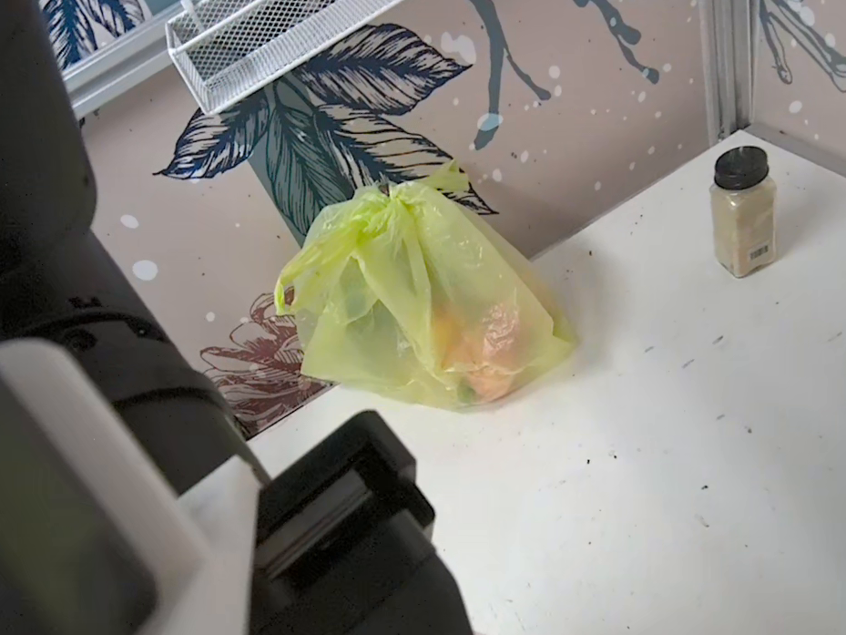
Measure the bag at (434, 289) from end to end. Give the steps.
True size ≈ 25.2 cm
Edges: (302, 372), (508, 243)
Size in the image = √((508 − 302)² + (372 − 243)²) = 243 px
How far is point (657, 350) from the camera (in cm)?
58.2
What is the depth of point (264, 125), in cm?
61.4
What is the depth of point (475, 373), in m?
0.580
